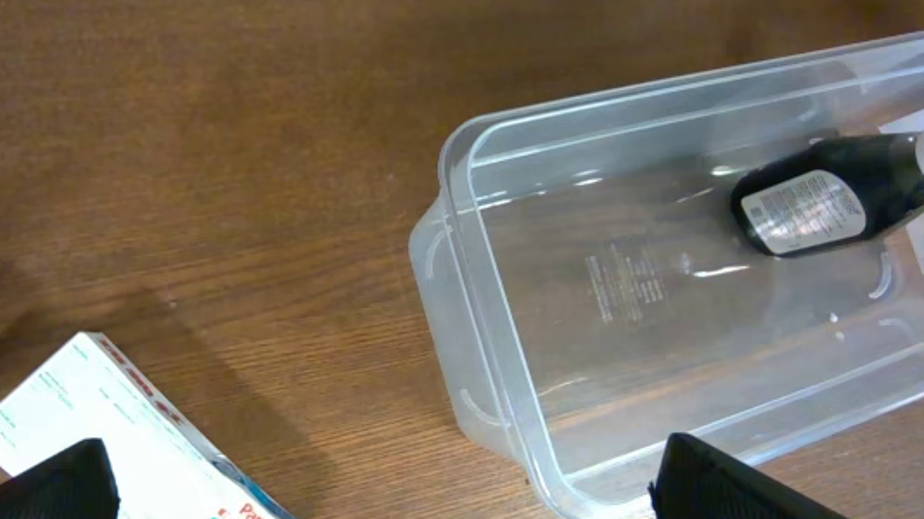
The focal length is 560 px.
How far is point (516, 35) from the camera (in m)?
0.311
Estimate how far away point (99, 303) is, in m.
0.239
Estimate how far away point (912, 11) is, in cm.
38.5
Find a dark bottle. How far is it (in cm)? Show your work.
Pixel: (826, 198)
Endpoints: (830, 140), (855, 241)
Size in the image = sqrt((855 - 830)^2 + (241 - 140)^2) = 104 px
Actual size: about 4.8 cm
Distance = focal length * actual size / size in the image = 560 * 4.8 / 104 = 25.8 cm
